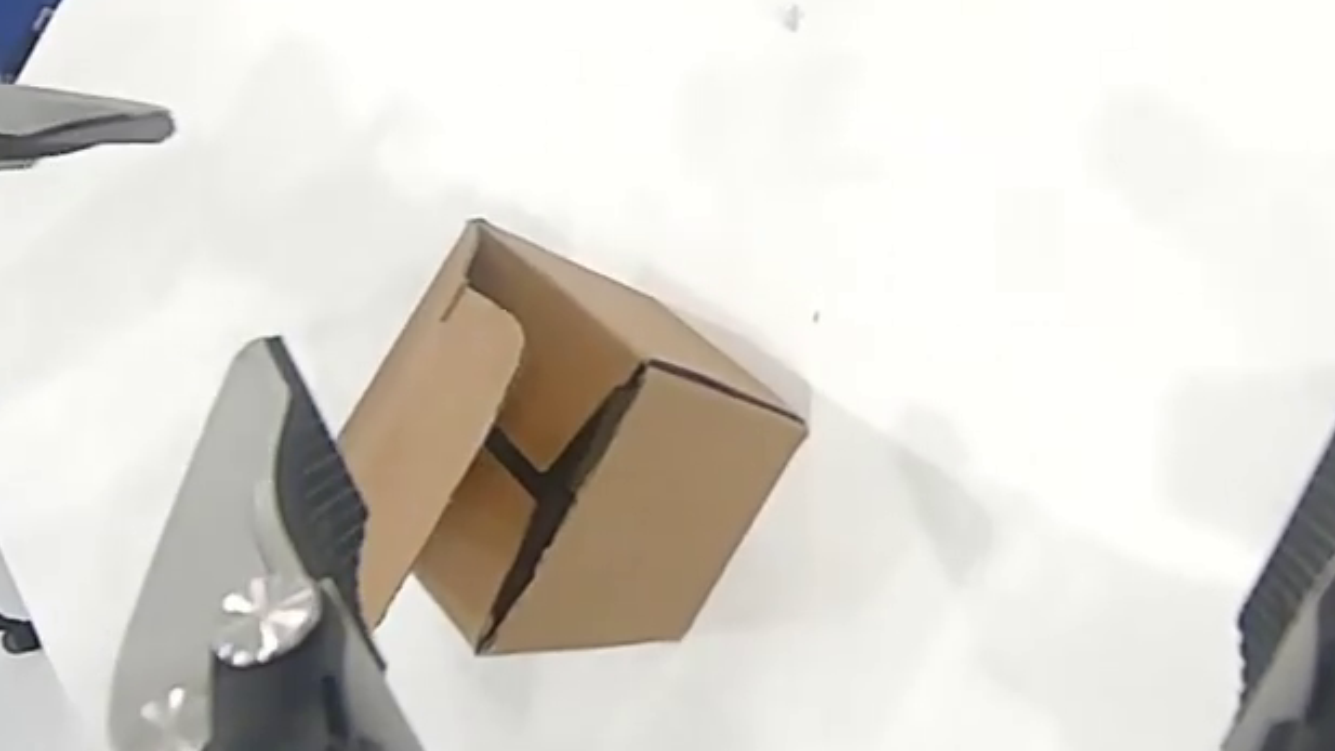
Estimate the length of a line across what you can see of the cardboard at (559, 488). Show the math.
Physical size ~ 11.2 cm
Edge pixels: (375, 378), (714, 582)
Size in pixels = sqrt((714 - 375)**2 + (582 - 378)**2) = 396 px
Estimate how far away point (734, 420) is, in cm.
28.2
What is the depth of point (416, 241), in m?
0.41
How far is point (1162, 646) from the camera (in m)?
0.25
